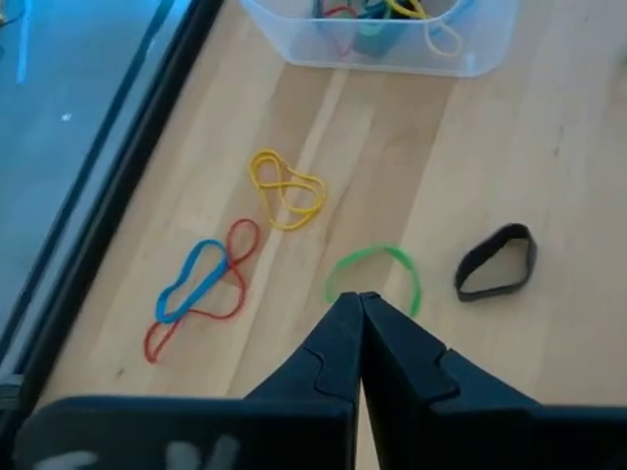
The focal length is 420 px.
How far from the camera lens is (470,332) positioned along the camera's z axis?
0.24m

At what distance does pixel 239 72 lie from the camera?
37.4cm

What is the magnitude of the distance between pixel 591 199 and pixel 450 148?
0.09 m

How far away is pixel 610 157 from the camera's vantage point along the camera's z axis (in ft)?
0.81

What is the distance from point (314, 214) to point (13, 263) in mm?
1995

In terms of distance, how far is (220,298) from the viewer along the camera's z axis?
30.7cm

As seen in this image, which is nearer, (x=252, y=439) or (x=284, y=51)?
(x=252, y=439)

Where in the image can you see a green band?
[375, 266]

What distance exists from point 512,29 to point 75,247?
37.9 cm

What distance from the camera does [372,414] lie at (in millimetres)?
89

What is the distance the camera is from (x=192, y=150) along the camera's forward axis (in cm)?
36.3

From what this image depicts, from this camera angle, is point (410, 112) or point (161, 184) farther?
point (161, 184)

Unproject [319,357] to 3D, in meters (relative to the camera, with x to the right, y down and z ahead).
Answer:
(0.001, 0.020, 0.070)

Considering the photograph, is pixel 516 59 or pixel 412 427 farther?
pixel 516 59

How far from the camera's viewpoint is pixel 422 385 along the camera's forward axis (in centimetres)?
6.1

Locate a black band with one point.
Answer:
[497,261]

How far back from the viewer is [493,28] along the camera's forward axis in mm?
300

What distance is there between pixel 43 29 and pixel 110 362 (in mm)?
2689

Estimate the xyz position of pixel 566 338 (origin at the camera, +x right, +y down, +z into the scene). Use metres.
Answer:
(0.135, 0.055, 0.225)
